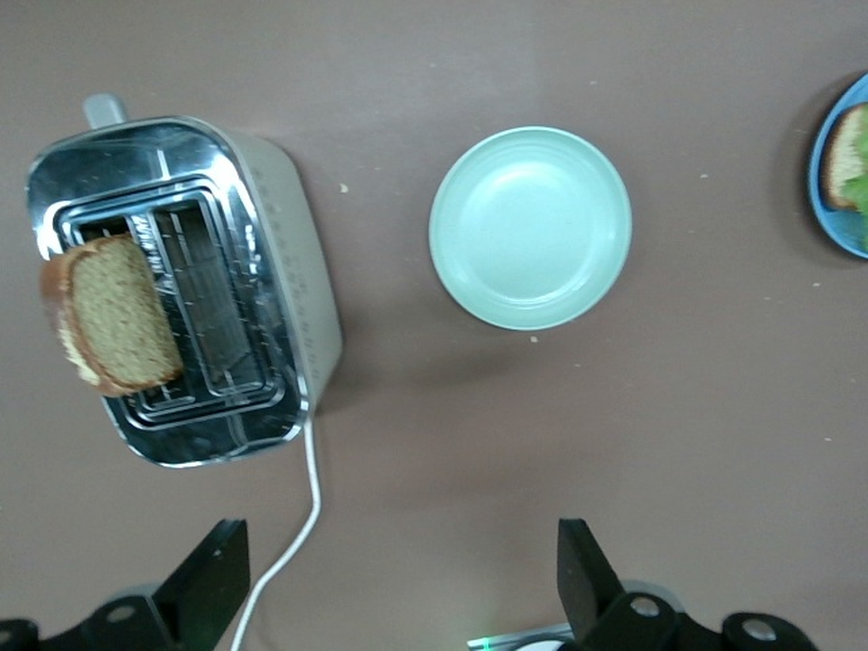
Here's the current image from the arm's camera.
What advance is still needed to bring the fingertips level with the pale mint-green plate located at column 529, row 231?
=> 0.387 m more.
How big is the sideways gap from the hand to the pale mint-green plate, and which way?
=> 0.103 m right, roughly.
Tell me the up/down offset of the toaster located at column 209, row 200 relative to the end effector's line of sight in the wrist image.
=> It's 0.133 m up.
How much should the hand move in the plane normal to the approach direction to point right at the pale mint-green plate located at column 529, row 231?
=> You'd move 0.103 m right and 0.131 m up.
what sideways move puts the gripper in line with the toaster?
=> My estimate is 0.144 m left.
